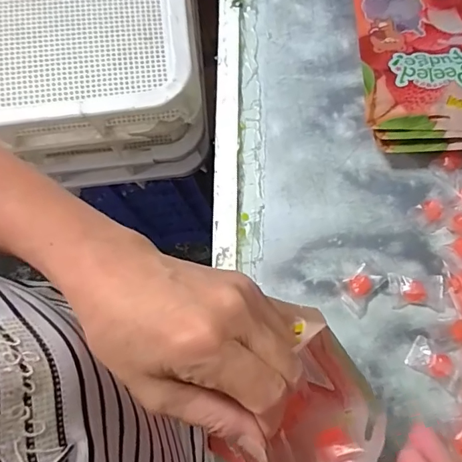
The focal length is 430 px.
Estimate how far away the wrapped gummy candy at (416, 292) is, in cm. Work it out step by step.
Edges: (387, 290), (445, 293)
Actual span ≈ 5.8 cm
Span in pixels = √((445 − 387)² + (293 − 290)²) = 58 px
Depth = focal length × actual span ÷ span in pixels = 430 × 5.8 ÷ 58 = 43.0 cm
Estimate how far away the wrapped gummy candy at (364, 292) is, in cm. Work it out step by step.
Edges: (377, 270), (349, 309)
Actual span ≈ 4.9 cm
Span in pixels = √((377 − 349)² + (309 − 270)²) = 48 px
Depth = focal length × actual span ÷ span in pixels = 430 × 4.9 ÷ 48 = 43.9 cm
